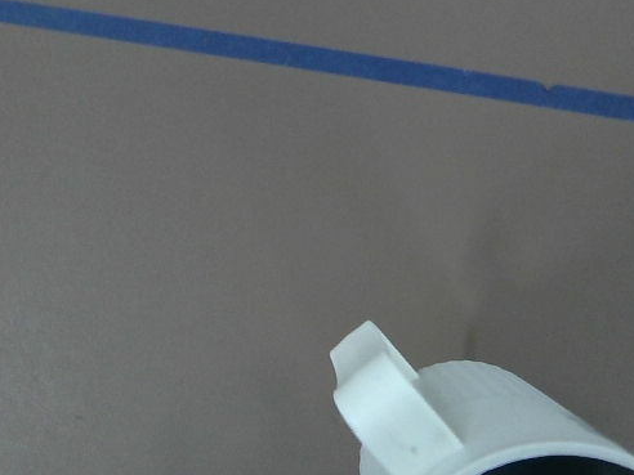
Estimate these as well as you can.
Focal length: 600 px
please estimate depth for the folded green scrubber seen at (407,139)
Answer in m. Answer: Can't see any folded green scrubber.
Taking 0.16 meters as the threshold, is the spot at pixel (316,137) beyond it from the camera? Return a boolean. Answer: True
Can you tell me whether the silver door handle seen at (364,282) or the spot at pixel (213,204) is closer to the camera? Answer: No silver door handle visible.
